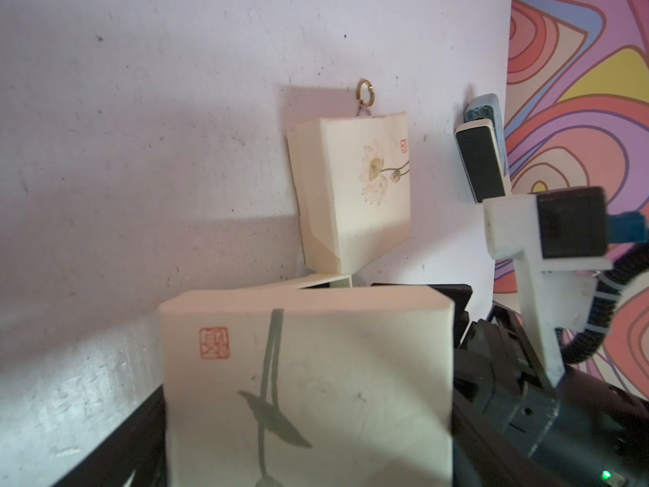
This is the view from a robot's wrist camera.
Seen from the camera, which is farther off, the spot at pixel (x=471, y=17) or the spot at pixel (x=93, y=396)? Return JSON. -> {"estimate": "spot at pixel (x=471, y=17)"}
Under 3 inches from the camera, the spot at pixel (x=211, y=78)? Return JSON. -> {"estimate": false}
Camera-to-spot at pixel (x=37, y=205) range, in inches? Return JSON. -> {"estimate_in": 3.5}
Report the depth value at the spot at pixel (x=1, y=42). (in inches) Return JSON. -> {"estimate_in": 3.0}
How distant is the spot at pixel (x=93, y=396) from the spot at pixel (x=122, y=163), in inches? Return JSON. -> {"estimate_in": 3.6}
Please report the distance between the lens and the spot at pixel (x=468, y=202). (in inches) Return JSON. -> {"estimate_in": 16.3}
